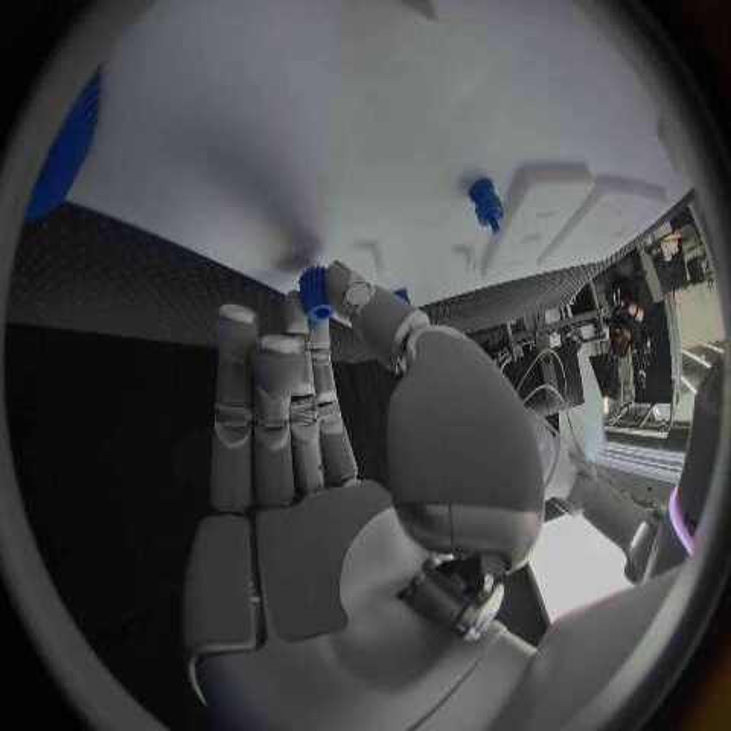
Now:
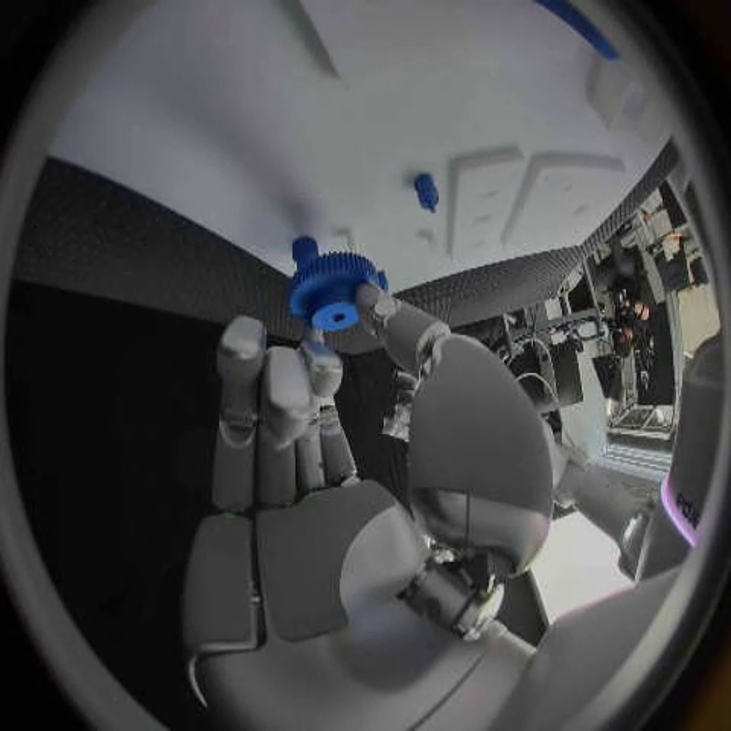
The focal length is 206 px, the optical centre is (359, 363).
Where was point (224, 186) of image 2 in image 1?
[198, 182]
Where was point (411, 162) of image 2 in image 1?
[474, 165]
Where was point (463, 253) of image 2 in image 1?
[498, 270]
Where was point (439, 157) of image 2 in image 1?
[506, 164]
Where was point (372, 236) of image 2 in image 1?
[402, 252]
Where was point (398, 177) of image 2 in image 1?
[452, 184]
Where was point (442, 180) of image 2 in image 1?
[504, 190]
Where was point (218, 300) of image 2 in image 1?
[206, 325]
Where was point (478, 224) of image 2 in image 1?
[523, 243]
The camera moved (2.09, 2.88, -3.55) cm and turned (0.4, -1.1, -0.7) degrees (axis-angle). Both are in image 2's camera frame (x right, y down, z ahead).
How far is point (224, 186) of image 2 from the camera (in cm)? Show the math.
Match in image 1: (198, 182)
Lens distortion: too large to triangulate
Depth by eye: about 8.6 cm
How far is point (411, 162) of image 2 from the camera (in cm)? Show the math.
Match in image 1: (474, 165)
Lens distortion: too large to triangulate
Depth by eye: about 9.9 cm
